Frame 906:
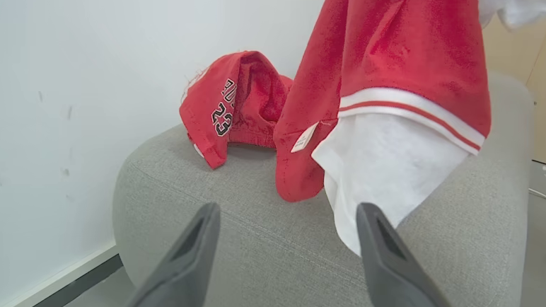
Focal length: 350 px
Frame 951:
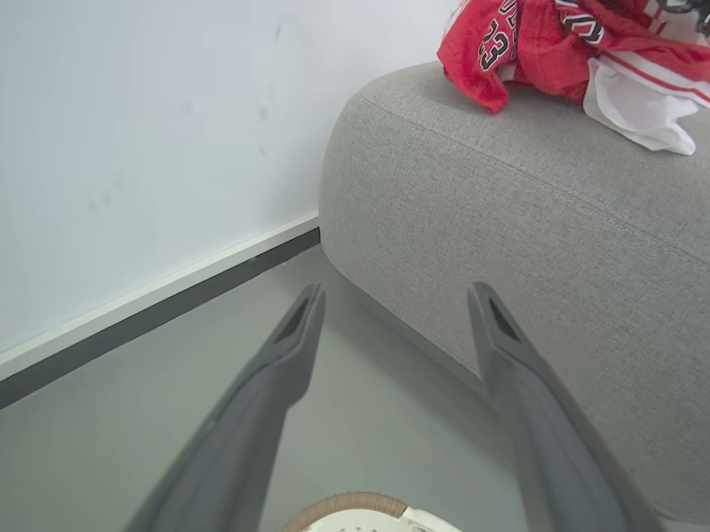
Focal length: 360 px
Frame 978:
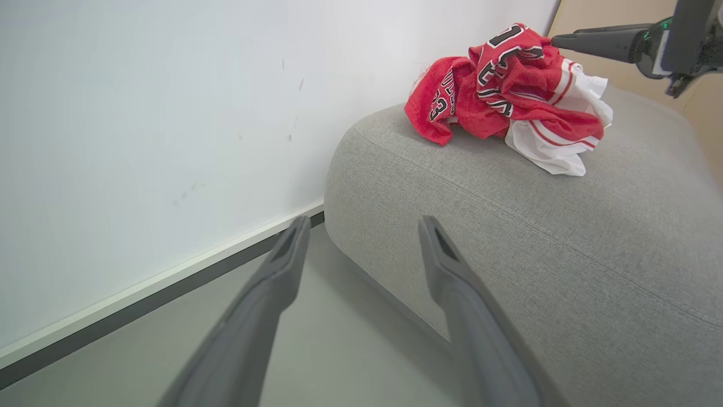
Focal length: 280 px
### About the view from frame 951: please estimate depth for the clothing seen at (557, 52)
0.279 m.

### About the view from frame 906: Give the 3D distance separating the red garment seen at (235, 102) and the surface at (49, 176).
0.352 m.

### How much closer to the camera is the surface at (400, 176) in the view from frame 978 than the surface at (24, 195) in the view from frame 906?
0.161 m.

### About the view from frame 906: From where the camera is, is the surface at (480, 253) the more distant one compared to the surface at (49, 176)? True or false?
False.

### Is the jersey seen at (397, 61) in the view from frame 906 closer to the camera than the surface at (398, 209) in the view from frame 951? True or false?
True.

